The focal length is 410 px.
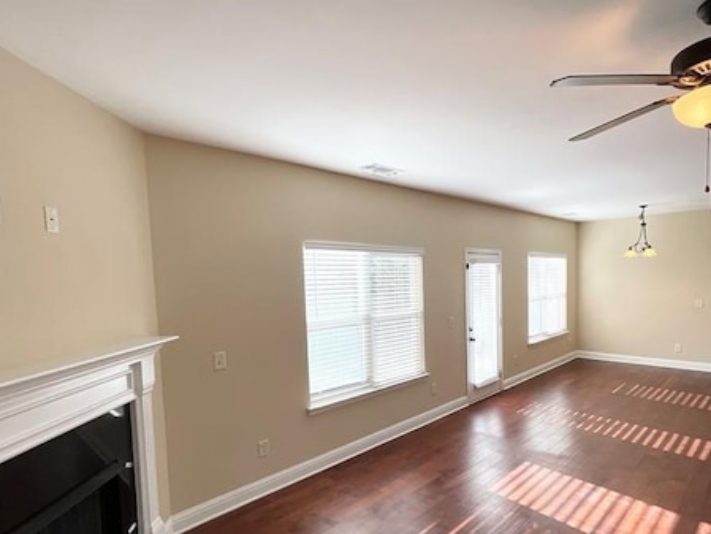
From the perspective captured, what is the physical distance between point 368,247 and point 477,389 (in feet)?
8.47

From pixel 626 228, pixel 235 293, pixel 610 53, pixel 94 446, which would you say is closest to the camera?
pixel 610 53

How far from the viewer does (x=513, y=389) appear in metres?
5.54

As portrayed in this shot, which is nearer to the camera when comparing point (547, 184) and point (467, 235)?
point (547, 184)

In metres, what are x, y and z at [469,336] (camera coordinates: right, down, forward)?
(1.47, 0.89, 4.94)

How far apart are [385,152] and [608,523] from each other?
3009mm

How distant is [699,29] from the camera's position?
1534 millimetres

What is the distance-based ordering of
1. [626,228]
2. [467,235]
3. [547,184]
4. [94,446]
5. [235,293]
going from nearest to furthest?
[94,446] → [235,293] → [547,184] → [467,235] → [626,228]

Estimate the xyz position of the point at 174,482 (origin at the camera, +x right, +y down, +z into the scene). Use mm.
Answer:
(-1176, 1450, 2775)

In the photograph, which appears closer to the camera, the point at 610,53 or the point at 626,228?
the point at 610,53

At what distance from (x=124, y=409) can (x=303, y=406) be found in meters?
1.38

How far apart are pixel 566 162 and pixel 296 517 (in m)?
3.47

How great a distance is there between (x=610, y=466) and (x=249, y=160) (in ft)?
12.6

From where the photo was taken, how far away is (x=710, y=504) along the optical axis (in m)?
2.44

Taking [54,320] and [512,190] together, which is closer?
[54,320]

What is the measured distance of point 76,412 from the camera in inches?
75.6

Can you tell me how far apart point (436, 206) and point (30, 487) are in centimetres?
398

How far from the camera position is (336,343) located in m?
3.70

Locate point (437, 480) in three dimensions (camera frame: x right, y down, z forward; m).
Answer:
(0.69, 1.75, 3.12)

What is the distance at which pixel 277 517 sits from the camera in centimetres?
281

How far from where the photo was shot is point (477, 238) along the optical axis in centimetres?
513

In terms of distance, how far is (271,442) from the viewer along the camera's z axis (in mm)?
3191

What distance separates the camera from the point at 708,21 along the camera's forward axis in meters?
1.41
